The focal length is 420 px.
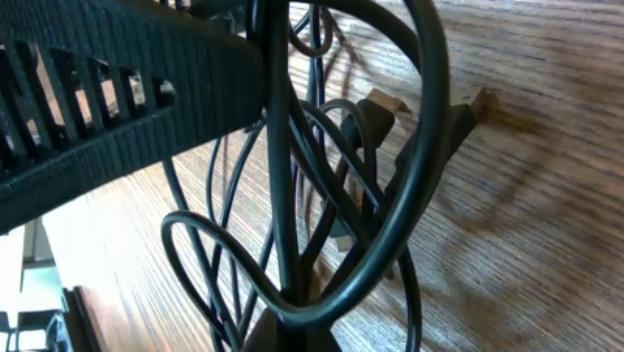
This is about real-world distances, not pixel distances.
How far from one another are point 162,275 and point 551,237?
0.284 metres

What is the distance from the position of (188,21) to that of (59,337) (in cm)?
55.3

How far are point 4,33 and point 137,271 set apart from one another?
348 mm

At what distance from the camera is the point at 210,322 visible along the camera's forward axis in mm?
244

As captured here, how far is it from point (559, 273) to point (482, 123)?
0.048 m

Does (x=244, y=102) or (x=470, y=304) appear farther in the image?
(x=470, y=304)

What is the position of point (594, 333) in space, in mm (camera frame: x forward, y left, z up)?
(112, -73, -41)

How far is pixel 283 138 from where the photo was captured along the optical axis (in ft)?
0.269

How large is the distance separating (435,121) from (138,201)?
13.76 inches

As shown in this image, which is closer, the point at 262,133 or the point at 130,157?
the point at 130,157

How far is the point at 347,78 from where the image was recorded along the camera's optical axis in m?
0.179

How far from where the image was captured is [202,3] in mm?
106

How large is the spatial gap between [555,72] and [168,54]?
0.345 feet

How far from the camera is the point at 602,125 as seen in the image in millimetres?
111

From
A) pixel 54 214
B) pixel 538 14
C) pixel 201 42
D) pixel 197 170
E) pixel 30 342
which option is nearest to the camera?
pixel 201 42

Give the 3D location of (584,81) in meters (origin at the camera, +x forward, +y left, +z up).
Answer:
(0.114, -0.072, 0.025)

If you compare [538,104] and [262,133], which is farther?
[262,133]

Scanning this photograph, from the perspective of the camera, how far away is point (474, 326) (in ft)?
0.446

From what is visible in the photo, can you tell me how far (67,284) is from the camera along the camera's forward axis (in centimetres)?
59.3

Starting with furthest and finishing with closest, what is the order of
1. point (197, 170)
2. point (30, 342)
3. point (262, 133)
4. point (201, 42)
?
1. point (30, 342)
2. point (197, 170)
3. point (262, 133)
4. point (201, 42)

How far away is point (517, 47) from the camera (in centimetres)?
12.7

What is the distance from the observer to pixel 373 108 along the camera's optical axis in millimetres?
150

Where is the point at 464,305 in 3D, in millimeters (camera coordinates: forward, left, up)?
(138, -49, -42)
